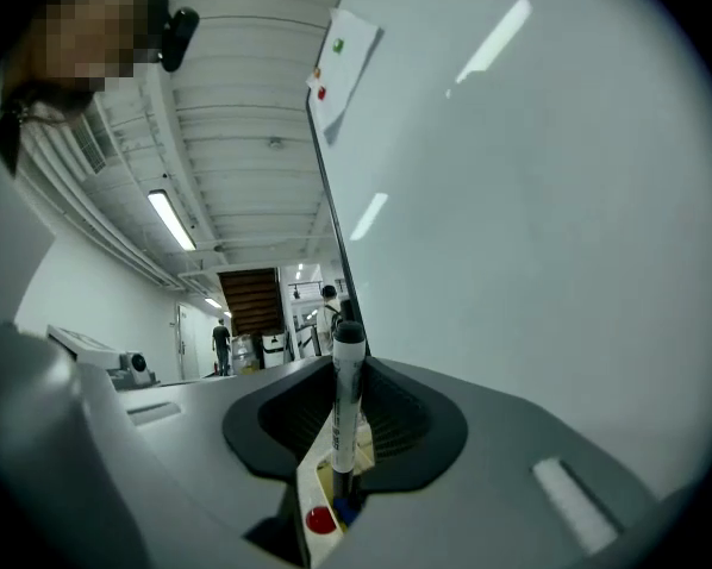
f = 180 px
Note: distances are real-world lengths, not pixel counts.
(1) Point (228, 304) from point (285, 292), distance?
Solution: 1.47 metres
(2) In terms of distance from the camera, does point (388, 311) exceed point (194, 308)?
Solution: No
(3) Point (254, 339) from point (388, 311), distance?
Solution: 4.01 metres
(4) When you look at this picture and think about how far things are from the camera, which would you say is nearer, point (228, 304) or point (466, 360)?
Solution: Point (466, 360)
